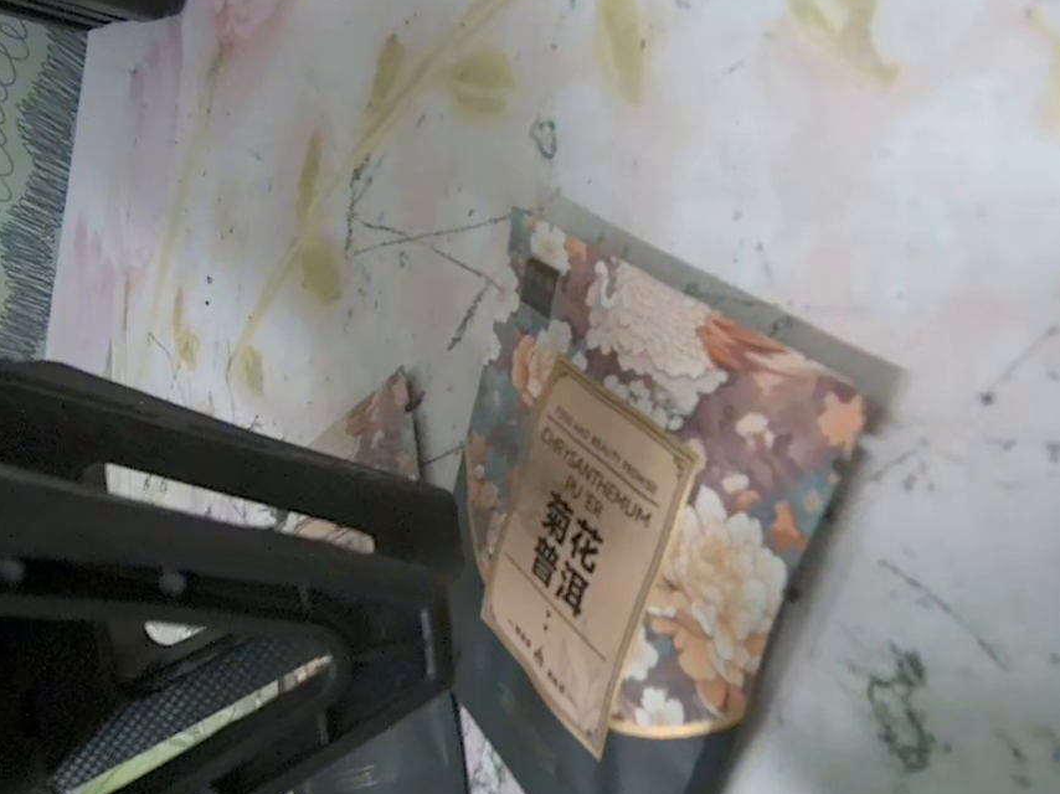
Sanity check: how long is the label seen at (606, 472) really? -> About 5.0 cm.
Report the depth value at the label seen at (606, 472). -> About 13.7 cm.
